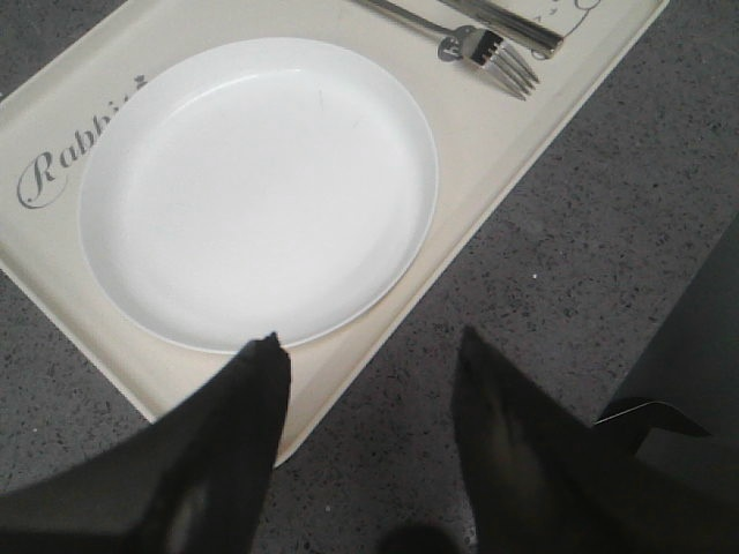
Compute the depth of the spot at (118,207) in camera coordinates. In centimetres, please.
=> 30.4 centimetres
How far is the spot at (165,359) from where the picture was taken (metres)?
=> 0.273 metres
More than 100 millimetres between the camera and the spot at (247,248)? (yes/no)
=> yes
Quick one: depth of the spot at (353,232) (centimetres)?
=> 29.2 centimetres
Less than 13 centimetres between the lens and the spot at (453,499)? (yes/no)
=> no
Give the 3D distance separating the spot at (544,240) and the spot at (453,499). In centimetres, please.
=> 13.0 centimetres
